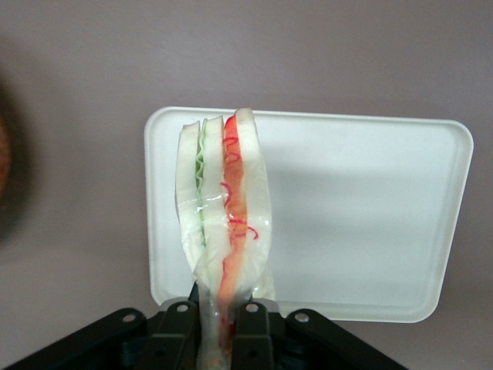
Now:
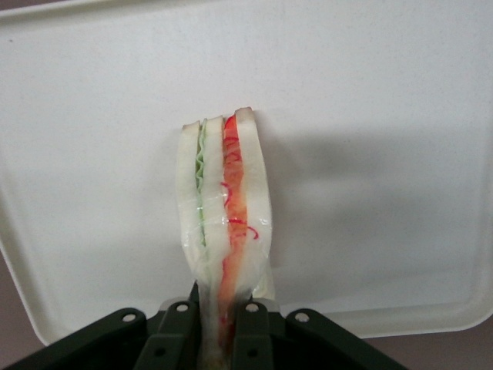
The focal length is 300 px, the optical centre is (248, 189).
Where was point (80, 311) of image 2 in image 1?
[182, 281]
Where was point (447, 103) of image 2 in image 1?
[423, 193]
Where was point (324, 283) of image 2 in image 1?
[339, 284]
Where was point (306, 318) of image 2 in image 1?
on the gripper
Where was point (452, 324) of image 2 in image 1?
[409, 320]
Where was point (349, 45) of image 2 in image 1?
[377, 155]
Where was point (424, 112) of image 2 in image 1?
[411, 196]
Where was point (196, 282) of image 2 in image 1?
on the gripper
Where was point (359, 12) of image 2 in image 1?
[385, 140]
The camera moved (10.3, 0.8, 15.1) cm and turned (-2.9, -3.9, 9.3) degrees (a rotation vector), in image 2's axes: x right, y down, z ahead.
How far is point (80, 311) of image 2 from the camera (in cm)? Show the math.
Same point in image 1: (182, 281)
Lens distortion: small
With the camera's turn undone = (182, 281) rotated by (2.9, 3.9, -9.3) degrees = (218, 271)
Parallax in x = 218 - 80 = 138 px
Pixels from centre = 218 - 248 = -30 px
Depth = (focal length · move right - pixels from centre · move ahead) / parallax = (300 · 10.3 - (-30) · 15.1) / 138 = (3090 - (-453)) / 138 = 3543 / 138 = 25.7 cm
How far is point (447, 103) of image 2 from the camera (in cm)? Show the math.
Same point in image 1: (423, 193)
Lens distortion: small
With the camera's turn undone = (423, 193) rotated by (2.9, 3.9, -9.3) degrees = (449, 146)
Parallax in y = 146 - 103 = 43 px
Pixels from centre = 146 - 189 = -43 px
Depth = (focal length · move down - pixels from centre · move ahead) / parallax = (300 · 0.8 - (-43) · 15.1) / 43 = (240 - (-649.3)) / 43 = 889.3 / 43 = 20.7 cm
